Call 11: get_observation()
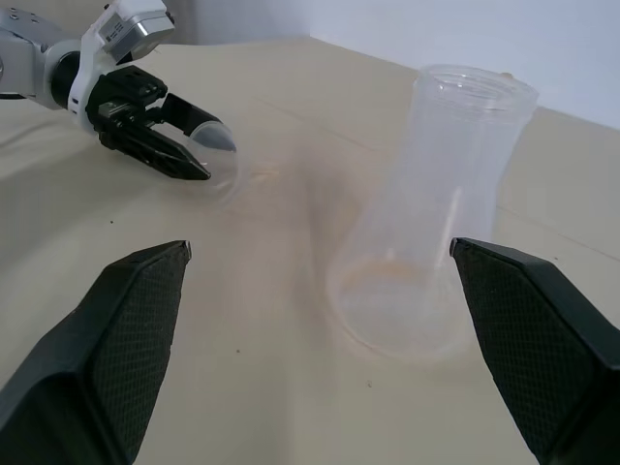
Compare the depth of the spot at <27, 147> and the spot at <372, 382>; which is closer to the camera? The spot at <372, 382>, it seems.
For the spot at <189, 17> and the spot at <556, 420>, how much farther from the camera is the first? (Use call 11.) The spot at <189, 17> sits 35.5 inches further back.
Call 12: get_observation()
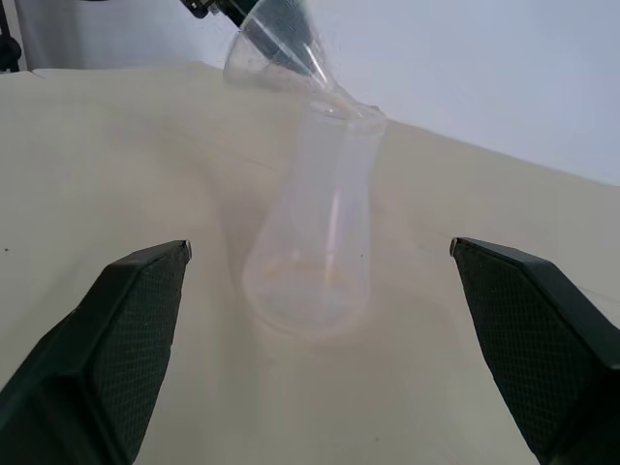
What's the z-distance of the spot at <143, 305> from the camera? 2.8 inches from the camera.
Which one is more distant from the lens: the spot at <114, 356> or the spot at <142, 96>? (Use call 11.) Probably the spot at <142, 96>.
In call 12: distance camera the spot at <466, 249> Its depth is about 3.8 inches.
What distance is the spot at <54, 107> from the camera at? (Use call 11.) The camera is 11.6 inches from the spot at <54, 107>.
